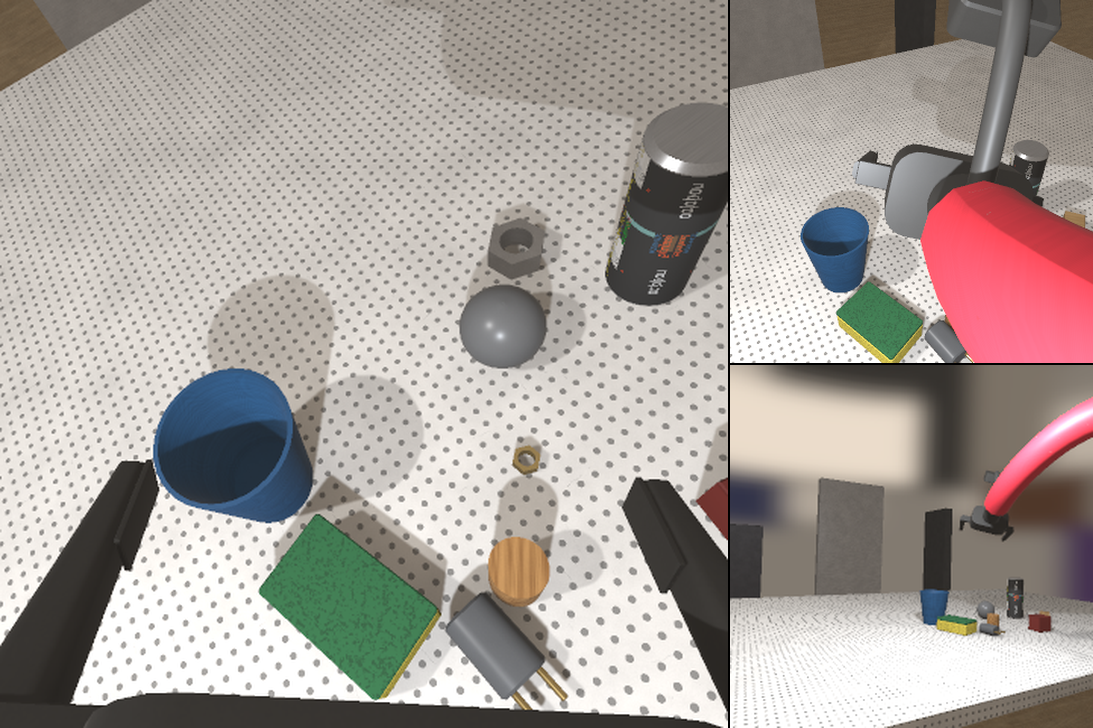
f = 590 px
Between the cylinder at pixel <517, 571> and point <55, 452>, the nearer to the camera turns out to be the cylinder at pixel <517, 571>.
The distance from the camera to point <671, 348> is 16 inches.
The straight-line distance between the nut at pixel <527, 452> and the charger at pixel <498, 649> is 5 inches.
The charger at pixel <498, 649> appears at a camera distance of 13 inches.
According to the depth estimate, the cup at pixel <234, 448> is 16 inches from the camera.
